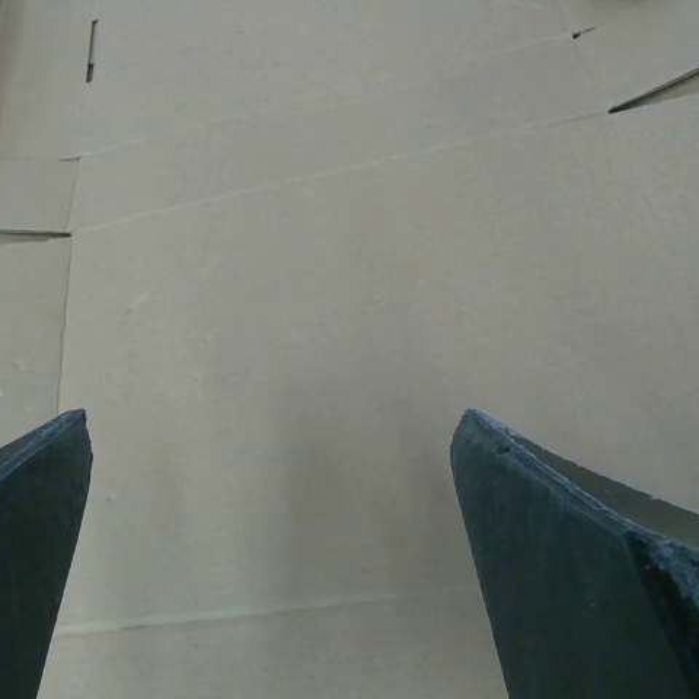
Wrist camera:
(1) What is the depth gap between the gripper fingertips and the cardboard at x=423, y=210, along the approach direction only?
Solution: 13.8 cm.
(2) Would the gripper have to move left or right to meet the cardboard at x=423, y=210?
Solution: Right.
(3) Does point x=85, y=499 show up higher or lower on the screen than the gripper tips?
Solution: Lower.
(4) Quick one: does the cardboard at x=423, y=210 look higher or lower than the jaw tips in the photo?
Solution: Higher.
